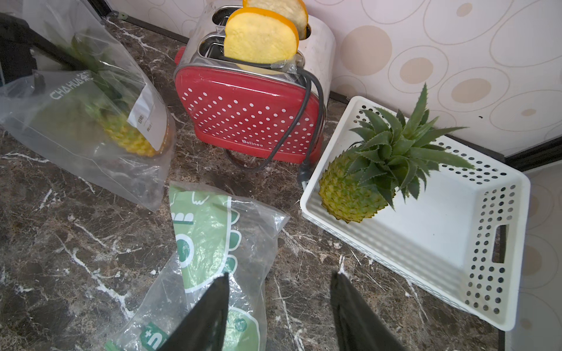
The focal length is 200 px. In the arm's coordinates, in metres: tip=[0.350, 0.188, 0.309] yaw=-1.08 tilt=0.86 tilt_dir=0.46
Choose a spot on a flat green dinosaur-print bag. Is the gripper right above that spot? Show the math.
Flat green dinosaur-print bag: at (206, 231)
Where the gripper would land: (274, 268)
Error right in the picture ≈ -0.099 m
Error up in the picture ≈ 0.048 m
Picture right, in the arm's axes = (cos(yaw), sin(yaw)) = (cos(-1.08), sin(-1.08)) = (0.471, -0.882)
Picture up, in the arm's axes = (-sin(yaw), cos(yaw)) = (0.882, 0.471)
Move = error right × picture right + error up × picture up = -0.099 × (0.471, -0.882) + 0.048 × (0.882, 0.471) = (-0.004, 0.110) m
Target = tip + move = (0.350, 0.188) + (-0.004, 0.110) = (0.346, 0.298) m
Length of the move = √((-0.004)² + 0.110²) = 0.110 m
Lined up (within 0.02 m)? 0.110 ≥ 0.02, so no
